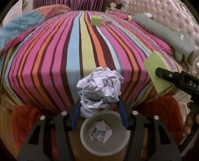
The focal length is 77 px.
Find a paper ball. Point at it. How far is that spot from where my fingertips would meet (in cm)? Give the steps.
Where the fingertips would meet: pixel (99, 100), depth ≈ 13.1 cm
Paper ball: pixel (100, 89), depth ≈ 8.3 cm
Forward = object depth - fingertip depth = 8.3 - 13.1 = -4.8 cm
Right of the fingertips ≈ 0.2 cm
Down from the fingertips ≈ -2.5 cm
Total distance = √(forward² + right² + down²) = √((-4.8)² + 0.2² + (-2.5)²) = 5.4 cm
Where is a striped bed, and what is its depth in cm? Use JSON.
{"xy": [77, 52], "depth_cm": 18.5}
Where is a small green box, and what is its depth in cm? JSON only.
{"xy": [96, 21], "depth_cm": 30.2}
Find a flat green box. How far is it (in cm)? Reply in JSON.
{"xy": [154, 69], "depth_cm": 12.8}
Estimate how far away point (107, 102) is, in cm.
9.9
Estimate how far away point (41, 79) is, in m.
0.147
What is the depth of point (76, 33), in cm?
24.0
